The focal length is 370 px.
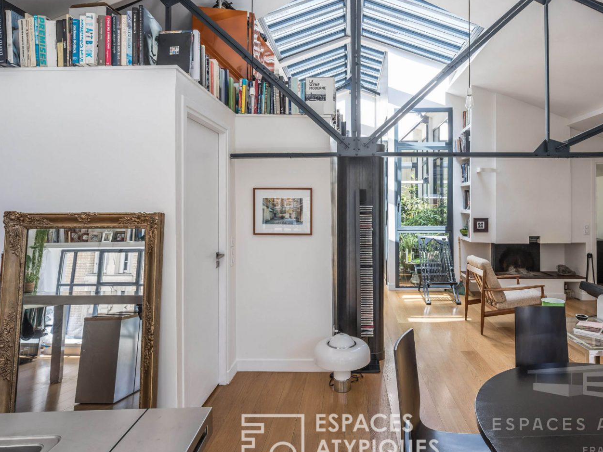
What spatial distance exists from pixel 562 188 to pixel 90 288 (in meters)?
5.85

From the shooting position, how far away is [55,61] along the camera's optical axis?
224cm

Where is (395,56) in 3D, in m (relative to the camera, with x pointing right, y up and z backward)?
(1.50, 2.70, -5.68)

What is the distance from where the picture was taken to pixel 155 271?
84.7 inches

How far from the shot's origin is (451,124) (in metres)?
5.92

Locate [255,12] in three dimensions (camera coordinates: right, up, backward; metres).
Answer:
(-0.44, 2.15, -3.73)

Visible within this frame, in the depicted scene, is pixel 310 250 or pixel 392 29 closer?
pixel 310 250

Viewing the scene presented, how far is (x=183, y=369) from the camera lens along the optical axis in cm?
231

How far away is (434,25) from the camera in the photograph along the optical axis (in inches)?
174

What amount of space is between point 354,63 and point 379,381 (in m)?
2.63

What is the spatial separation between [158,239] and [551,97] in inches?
196

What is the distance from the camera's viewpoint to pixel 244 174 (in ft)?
10.9

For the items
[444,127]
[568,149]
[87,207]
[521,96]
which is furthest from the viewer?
[444,127]

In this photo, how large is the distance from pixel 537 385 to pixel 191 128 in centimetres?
239

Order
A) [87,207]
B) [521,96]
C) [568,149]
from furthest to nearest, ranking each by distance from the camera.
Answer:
[521,96] → [568,149] → [87,207]

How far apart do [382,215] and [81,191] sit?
2.26 metres

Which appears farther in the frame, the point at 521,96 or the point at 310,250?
the point at 521,96

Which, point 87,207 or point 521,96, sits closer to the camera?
point 87,207

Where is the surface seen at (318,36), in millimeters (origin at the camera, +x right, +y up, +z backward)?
(269, 2794, -5372)

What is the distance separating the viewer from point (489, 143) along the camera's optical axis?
5252 mm

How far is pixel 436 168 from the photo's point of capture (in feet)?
19.9

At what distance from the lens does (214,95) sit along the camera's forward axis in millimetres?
2764

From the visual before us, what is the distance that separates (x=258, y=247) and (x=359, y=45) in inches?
73.5
